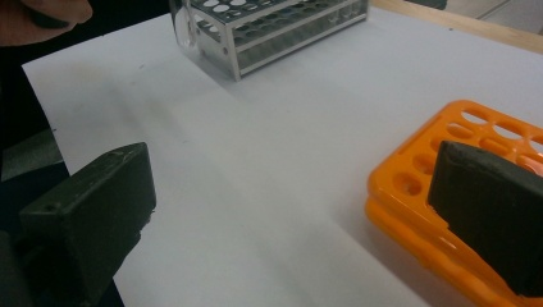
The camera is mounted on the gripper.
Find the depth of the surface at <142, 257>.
about 8.0 inches
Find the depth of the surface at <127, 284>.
about 7.6 inches
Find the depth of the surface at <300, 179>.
about 9.4 inches
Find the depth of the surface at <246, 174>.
about 9.8 inches
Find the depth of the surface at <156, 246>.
about 8.2 inches
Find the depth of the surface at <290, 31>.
about 14.2 inches
